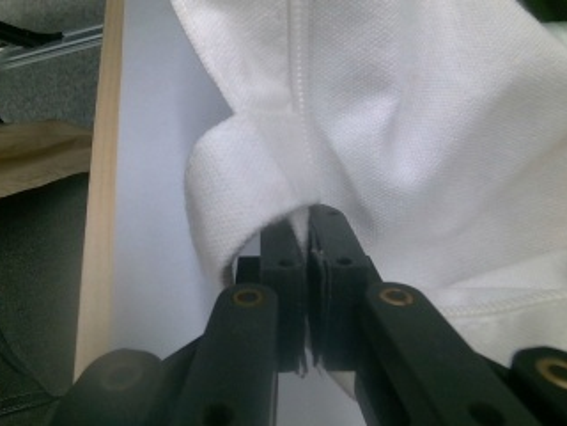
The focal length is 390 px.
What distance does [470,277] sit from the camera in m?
0.136

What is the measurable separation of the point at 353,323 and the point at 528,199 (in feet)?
0.320

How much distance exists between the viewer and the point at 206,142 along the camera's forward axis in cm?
9.3

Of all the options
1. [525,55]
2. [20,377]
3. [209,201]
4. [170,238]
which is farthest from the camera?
[20,377]

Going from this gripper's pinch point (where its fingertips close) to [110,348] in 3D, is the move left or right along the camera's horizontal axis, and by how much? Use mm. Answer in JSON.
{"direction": "left", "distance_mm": 73}

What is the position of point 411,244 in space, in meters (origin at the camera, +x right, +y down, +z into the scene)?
(0.046, 0.011, 0.140)

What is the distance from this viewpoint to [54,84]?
43.10 inches

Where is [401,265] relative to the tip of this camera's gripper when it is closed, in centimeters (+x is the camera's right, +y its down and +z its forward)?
(3.9, 1.2, 2.7)

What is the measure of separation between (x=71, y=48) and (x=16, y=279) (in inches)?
44.29

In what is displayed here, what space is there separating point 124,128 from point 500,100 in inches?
6.51

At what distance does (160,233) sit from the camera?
0.169 m

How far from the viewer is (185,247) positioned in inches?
6.51

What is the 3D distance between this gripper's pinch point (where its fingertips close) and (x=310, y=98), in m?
0.044

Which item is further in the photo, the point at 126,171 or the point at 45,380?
the point at 45,380

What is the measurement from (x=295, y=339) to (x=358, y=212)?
68mm

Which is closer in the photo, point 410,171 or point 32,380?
point 410,171

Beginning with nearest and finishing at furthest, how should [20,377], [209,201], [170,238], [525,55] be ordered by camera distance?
[209,201], [525,55], [170,238], [20,377]

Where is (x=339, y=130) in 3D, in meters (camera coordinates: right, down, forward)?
(0.019, -0.028, 0.132)

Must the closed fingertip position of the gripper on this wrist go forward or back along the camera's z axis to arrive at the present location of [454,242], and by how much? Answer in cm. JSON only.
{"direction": "forward", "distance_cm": 2.8}

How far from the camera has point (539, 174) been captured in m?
0.136

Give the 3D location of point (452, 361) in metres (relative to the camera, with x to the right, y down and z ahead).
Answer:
(0.023, 0.020, 0.054)

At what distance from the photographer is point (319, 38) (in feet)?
0.375

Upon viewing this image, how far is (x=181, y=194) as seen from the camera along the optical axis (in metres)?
0.175

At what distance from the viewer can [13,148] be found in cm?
29.9

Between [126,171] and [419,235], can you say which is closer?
[419,235]

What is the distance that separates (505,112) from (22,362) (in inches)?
13.40

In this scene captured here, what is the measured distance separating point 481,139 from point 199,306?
120mm
